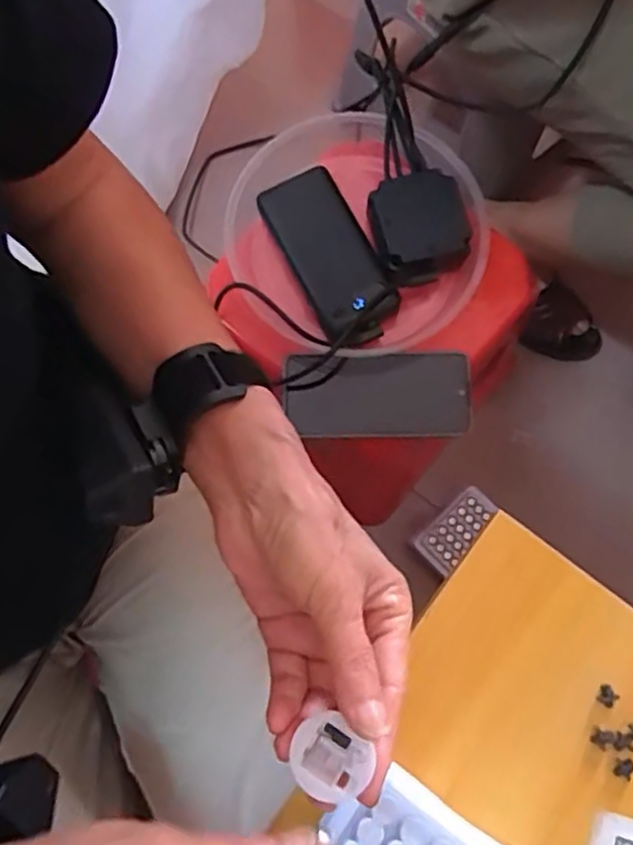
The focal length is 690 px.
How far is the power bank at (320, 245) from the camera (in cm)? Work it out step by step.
Endpoints: (288, 179), (375, 338)
Real size ≈ 16.6 cm
Size in the image = sqrt((375 - 288)^2 + (338 - 179)^2) = 181 px
Distance = focal length * real size / size in the image = 690 * 16.6 / 181 = 63.3 cm
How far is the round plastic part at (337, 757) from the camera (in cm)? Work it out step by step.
Endpoints: (296, 728), (363, 791)
Real size ≈ 3.6 cm
Size in the image = sqrt((363 - 296)^2 + (791 - 728)^2) = 92 px
Distance = focal length * real size / size in the image = 690 * 3.6 / 92 = 27.0 cm
